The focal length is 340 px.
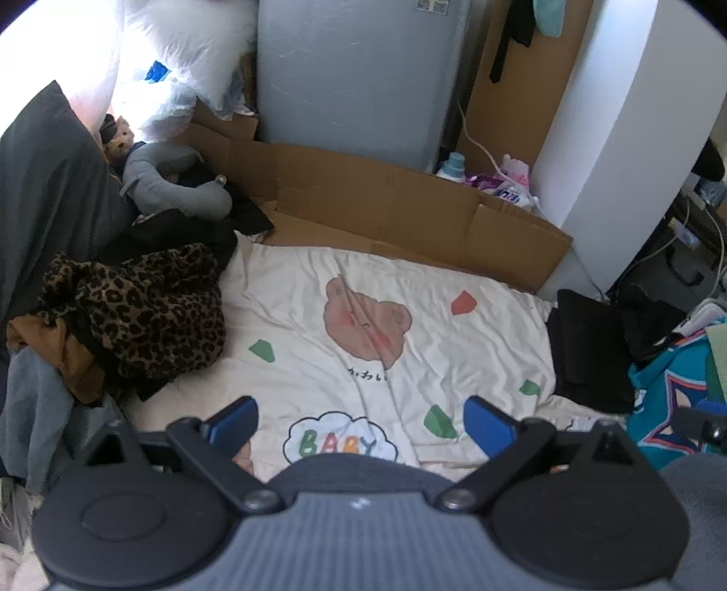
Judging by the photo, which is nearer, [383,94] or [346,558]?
[346,558]

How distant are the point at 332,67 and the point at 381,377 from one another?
720 millimetres

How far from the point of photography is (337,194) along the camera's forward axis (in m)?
0.81

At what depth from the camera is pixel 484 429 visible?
0.367 ft

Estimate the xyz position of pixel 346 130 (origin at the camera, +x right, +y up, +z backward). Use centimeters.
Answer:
(-5.2, 46.2, -79.7)

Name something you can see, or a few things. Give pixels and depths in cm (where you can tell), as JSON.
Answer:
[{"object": "cream bedspread", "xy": [454, 336], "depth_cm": 67.1}, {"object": "grey neck pillow", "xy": [177, 182]}, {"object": "crumpled leopard-print garment", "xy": [136, 313], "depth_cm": 41.5}, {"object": "folded black garment", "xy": [586, 346], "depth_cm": 67.5}]

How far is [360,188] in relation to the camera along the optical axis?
0.79 m

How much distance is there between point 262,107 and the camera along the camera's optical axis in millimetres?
777

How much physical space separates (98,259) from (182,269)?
0.23 m

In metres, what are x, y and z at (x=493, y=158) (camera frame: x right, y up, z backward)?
(0.432, 0.504, -1.010)

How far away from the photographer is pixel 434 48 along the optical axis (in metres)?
0.60

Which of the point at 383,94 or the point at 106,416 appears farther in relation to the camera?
the point at 383,94

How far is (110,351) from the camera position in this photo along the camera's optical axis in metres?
0.42

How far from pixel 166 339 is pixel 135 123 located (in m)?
0.68

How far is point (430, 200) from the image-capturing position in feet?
2.56

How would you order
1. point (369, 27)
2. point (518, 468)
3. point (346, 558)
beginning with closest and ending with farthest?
point (346, 558), point (518, 468), point (369, 27)

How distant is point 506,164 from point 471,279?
0.47 m

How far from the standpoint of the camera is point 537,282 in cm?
79.0
